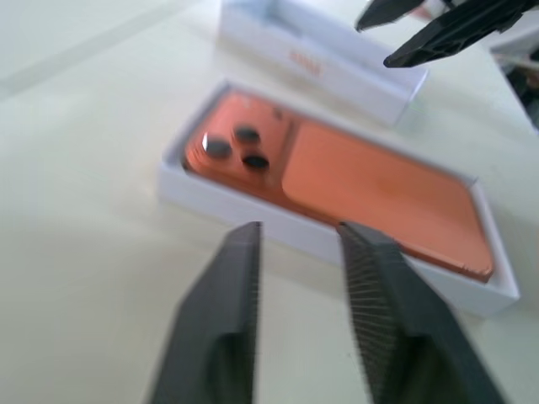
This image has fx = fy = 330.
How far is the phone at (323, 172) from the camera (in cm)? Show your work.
Actual size ≈ 15.6 cm
Endpoints: (200, 124), (484, 236)
Apparent size = √((484 − 200)² + (236 − 124)²) = 305 px
Distance from the camera = focal length × actual size / apparent size = 330 × 15.6 / 305 = 16.9 cm
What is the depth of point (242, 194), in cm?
14.8
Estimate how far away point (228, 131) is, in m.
0.16
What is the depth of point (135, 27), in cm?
27.2
